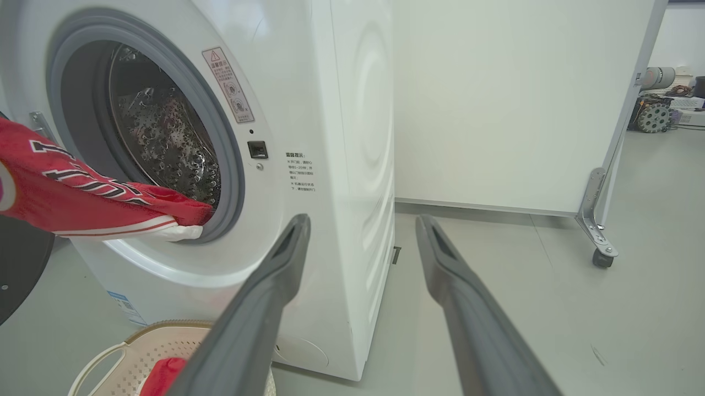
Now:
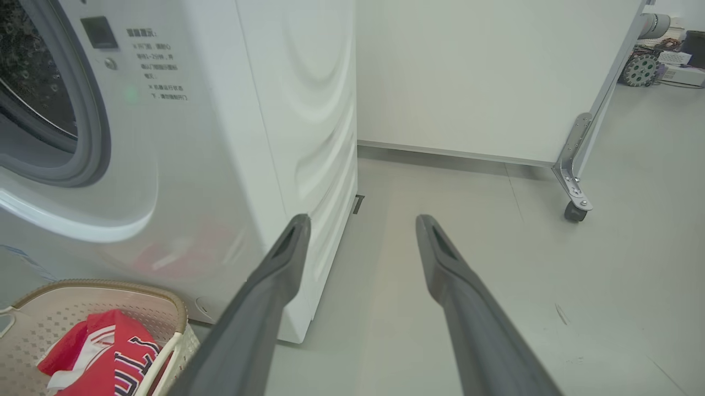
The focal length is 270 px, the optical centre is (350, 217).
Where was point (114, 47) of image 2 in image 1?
[265, 158]
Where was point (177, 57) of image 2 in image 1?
[314, 168]
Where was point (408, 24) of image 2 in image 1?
[434, 106]
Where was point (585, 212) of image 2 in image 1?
[611, 258]
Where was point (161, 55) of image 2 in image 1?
[305, 167]
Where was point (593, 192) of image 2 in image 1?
[620, 240]
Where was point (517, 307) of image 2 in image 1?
[556, 349]
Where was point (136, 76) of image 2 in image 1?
[282, 177]
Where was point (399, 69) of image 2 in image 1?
[428, 140]
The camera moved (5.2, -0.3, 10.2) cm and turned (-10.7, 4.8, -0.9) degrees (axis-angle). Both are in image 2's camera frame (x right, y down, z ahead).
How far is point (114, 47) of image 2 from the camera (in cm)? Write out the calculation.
Match in image 1: (265, 158)
Lens distortion: too large to triangulate
Depth ≈ 19.6 cm
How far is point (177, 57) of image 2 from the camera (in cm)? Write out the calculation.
Match in image 1: (314, 168)
Lens distortion: small
With the camera's turn undone = (314, 168) rotated by (10.7, -4.8, 0.9) degrees = (289, 111)
Shift in x = 289 − 177 = 112 px
Pixels from centre = 289 − 350 = -61 px
Depth = (focal length × move right − pixels from centre × move ahead) ÷ shift = (270 × 5.2 − (-61) × 10.2) ÷ 112 = (1404 − (-622.2)) ÷ 112 = 2026.2 ÷ 112 = 18.1 cm
